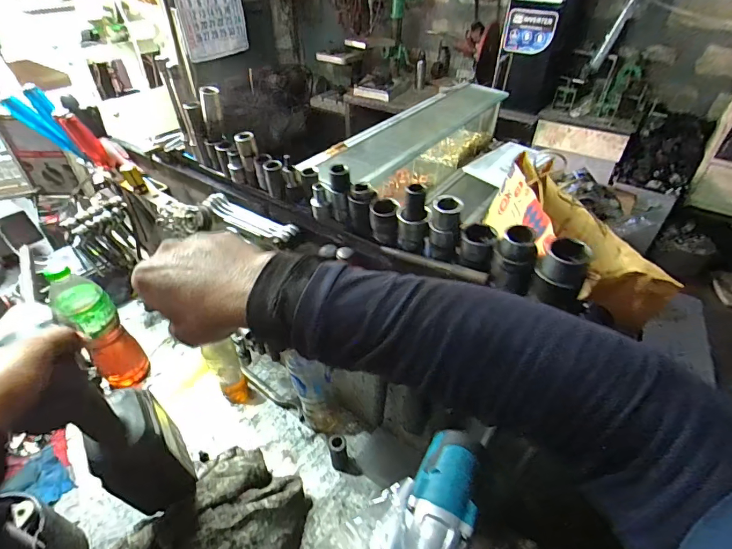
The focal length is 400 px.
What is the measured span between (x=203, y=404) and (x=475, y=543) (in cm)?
51.6

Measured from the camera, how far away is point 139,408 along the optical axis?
0.48m

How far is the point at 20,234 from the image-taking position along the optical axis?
1.07m

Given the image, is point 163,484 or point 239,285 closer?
point 239,285

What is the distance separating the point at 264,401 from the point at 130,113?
40.44 inches

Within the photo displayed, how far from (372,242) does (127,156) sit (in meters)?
0.51

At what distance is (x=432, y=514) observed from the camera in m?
0.33

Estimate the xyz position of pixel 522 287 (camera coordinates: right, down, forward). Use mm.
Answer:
(129, 10, 330)

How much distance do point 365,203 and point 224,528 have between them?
17.47 inches

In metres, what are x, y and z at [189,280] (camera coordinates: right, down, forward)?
(-0.121, 0.004, 0.274)

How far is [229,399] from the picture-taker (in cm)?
73.7

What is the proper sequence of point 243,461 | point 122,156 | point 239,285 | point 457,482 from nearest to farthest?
point 239,285, point 457,482, point 243,461, point 122,156

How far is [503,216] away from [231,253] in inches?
20.69

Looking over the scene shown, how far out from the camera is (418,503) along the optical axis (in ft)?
1.11

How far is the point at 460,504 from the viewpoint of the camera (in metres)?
0.34

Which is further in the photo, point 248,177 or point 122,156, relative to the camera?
point 122,156

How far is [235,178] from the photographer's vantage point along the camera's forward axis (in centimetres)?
50.6

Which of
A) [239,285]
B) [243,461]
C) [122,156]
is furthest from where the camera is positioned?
[122,156]

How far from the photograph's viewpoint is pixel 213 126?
0.50m

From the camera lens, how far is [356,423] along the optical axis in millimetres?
703

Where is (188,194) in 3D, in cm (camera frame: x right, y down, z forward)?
(-27.5, -12.5, 61.9)

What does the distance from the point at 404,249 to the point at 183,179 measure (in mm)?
402
